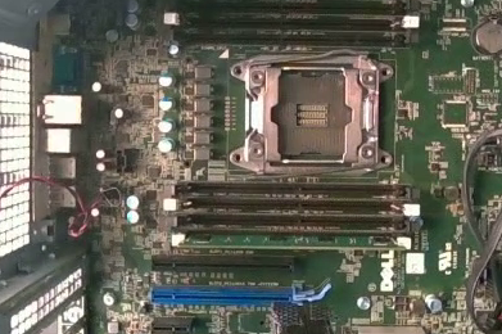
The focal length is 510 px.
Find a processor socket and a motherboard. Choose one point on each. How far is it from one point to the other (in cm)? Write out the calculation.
Processor socket: pixel (311, 121), depth ~ 32.5 cm
Motherboard: pixel (283, 122), depth ~ 32.5 cm
Difference across the image ~ 1.8 cm
Depth difference = 32.5 - 32.5 = 0.0 cm
Total distance = sqrt(difference across the image**2 + depth difference**2) = sqrt(1.8**2 + 0.0**2) = 1.8 cm
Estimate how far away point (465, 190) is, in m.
0.317
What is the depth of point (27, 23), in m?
0.274
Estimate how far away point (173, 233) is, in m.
0.325
